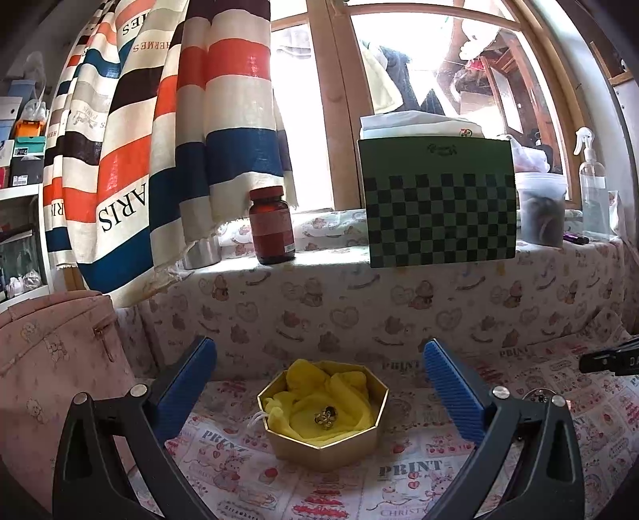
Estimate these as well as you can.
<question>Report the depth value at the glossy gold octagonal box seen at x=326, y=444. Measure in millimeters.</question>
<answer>162 millimeters</answer>
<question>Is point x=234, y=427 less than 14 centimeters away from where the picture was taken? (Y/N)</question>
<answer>N</answer>
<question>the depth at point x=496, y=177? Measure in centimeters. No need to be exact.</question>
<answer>19 centimeters</answer>
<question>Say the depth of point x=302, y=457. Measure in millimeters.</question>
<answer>157 millimeters</answer>
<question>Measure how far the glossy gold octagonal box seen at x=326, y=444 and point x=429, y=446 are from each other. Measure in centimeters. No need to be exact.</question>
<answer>9 centimeters</answer>
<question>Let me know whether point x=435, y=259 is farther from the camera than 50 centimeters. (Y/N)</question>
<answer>N</answer>
